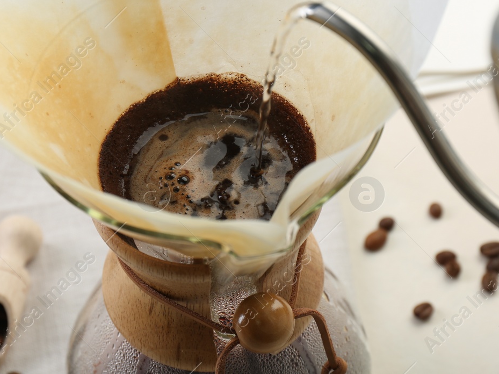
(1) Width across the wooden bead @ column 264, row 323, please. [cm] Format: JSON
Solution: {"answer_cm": 2.2}
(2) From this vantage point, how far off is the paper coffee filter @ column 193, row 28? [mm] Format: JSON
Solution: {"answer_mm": 460}
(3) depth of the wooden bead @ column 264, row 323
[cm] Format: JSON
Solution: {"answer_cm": 41.4}
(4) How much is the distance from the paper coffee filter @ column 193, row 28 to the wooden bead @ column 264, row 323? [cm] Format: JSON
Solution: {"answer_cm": 12.0}
